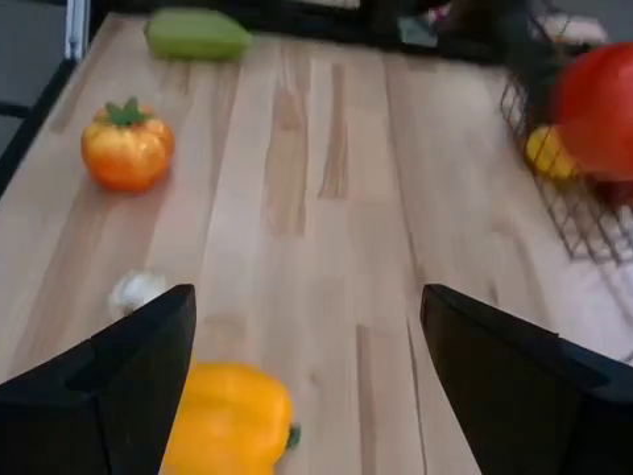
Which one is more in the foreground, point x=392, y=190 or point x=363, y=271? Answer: point x=363, y=271
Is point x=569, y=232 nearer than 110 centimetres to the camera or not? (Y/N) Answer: Y
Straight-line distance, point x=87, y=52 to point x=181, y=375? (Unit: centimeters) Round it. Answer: 53
